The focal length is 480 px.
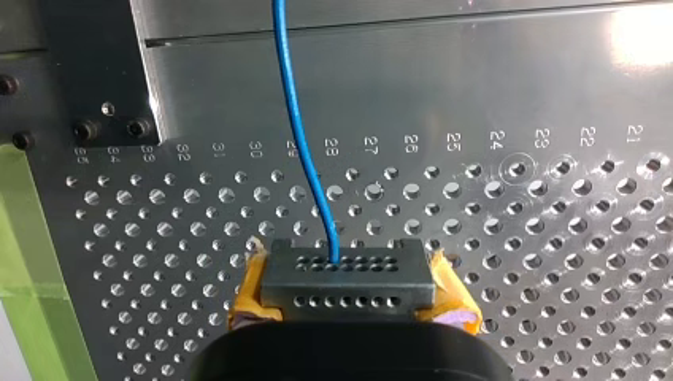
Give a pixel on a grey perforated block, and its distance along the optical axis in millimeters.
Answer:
[349, 269], 111 millimeters

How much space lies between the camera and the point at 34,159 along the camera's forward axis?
10.59 inches

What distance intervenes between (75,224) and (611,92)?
0.290 meters

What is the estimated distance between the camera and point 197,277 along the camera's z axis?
282 mm

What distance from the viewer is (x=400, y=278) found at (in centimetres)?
10.7

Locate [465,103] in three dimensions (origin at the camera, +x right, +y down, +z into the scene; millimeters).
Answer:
(60, -47, 224)

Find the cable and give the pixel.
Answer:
(299, 135)

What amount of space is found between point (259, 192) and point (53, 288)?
0.507ft

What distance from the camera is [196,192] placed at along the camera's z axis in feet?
0.861

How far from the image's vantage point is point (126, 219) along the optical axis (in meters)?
0.275

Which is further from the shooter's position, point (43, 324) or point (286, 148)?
point (43, 324)

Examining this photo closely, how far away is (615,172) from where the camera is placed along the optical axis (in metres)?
0.226

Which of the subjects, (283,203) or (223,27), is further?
(283,203)

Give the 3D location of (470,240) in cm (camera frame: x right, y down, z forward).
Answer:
(6.9, 1.9, 25.1)

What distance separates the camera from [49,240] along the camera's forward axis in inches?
11.35

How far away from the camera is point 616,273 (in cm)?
24.4

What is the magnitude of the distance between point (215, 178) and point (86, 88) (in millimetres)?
78

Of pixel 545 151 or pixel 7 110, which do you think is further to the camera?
pixel 7 110

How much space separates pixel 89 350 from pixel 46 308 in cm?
3.8
